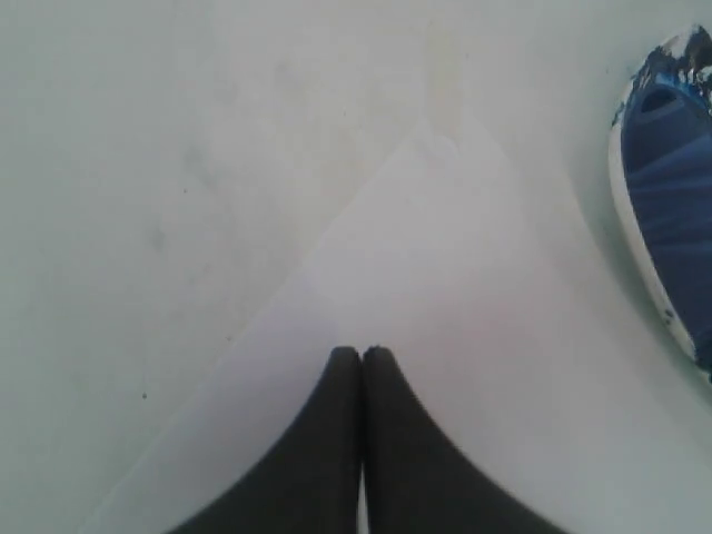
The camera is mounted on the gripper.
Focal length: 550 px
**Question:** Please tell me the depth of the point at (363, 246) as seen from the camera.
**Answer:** 187 mm

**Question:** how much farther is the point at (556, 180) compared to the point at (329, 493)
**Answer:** 202 mm

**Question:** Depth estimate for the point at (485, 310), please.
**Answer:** 211 mm

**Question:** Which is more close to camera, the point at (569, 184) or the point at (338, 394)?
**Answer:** The point at (338, 394)

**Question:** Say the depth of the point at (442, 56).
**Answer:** 249 mm

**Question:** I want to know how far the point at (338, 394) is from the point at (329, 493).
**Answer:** 27 mm

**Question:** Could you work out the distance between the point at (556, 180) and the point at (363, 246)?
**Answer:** 129 mm

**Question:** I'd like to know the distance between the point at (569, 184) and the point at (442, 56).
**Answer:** 90 mm

